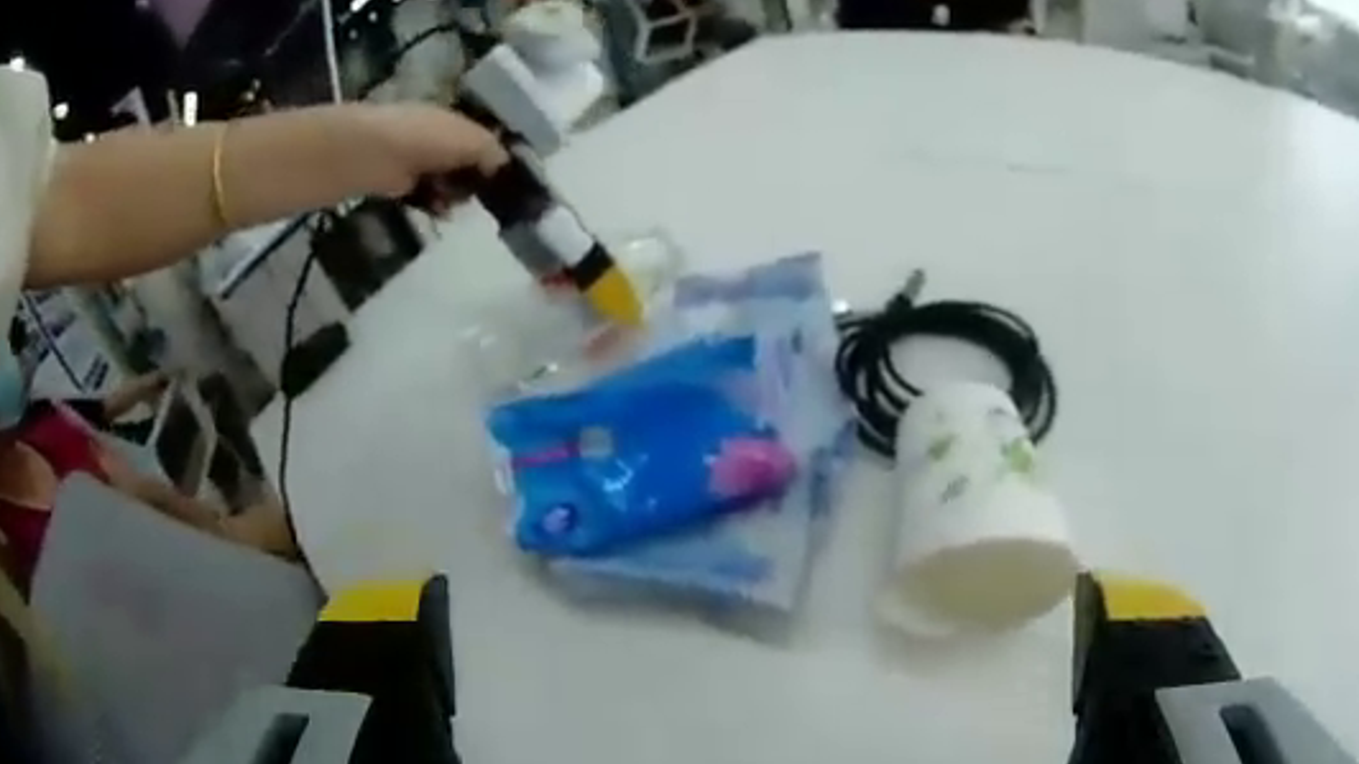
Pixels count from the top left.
**If someone named the wrong side of the paper cup for the blue packet seen at column 629, row 458 from the camera's view, which side would the error say: right or left?
a: right
b: left**
a: right

**If a tool sweeps the blue packet seen at column 629, row 458 rightward in the camera image, does the blue packet seen at column 629, row 458 get closer to the paper cup?
a: no
b: yes**
b: yes

**Were both items moved onto the same ray from the camera without changing their distances, which would be the occluded one, the blue packet seen at column 629, row 458 or the paper cup?
a: the paper cup
b: the blue packet**
b: the blue packet

**Which of the blue packet seen at column 629, row 458 or the paper cup could the wrist camera touch with a longer straight move?
a: the paper cup
b: the blue packet**
b: the blue packet

